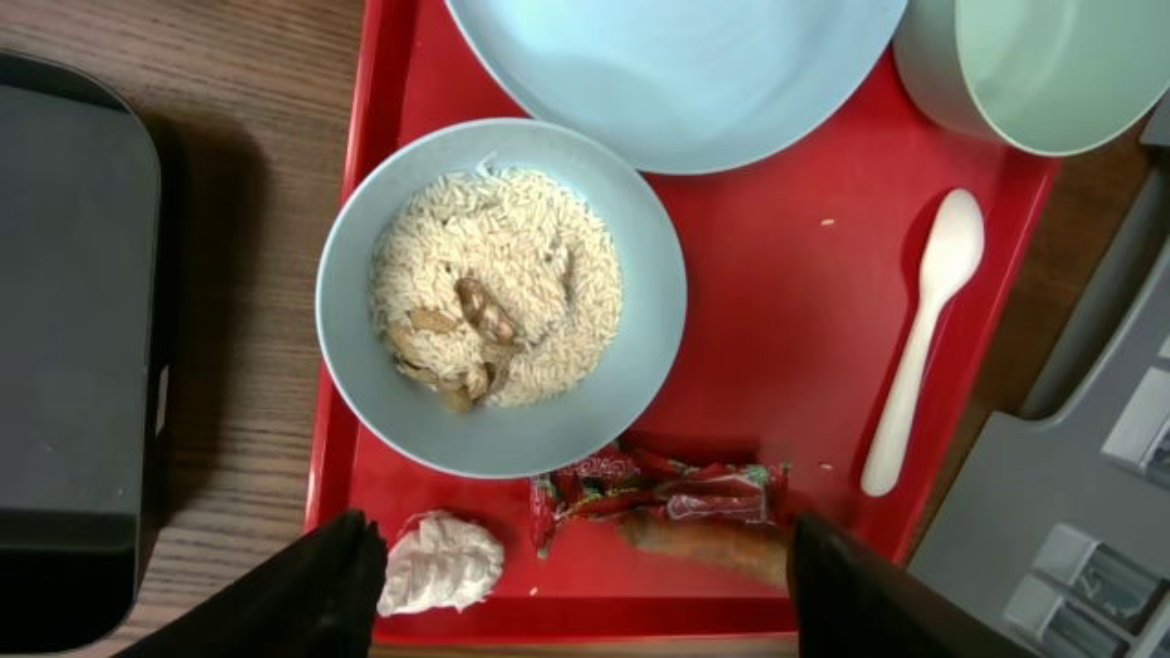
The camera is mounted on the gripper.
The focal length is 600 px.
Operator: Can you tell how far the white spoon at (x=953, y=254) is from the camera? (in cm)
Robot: 27.8 cm
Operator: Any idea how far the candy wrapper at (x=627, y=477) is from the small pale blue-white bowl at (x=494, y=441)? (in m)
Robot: 0.075 m
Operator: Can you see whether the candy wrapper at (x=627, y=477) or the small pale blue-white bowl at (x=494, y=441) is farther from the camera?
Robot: The candy wrapper
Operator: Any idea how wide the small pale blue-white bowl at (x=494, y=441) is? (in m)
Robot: 0.118 m
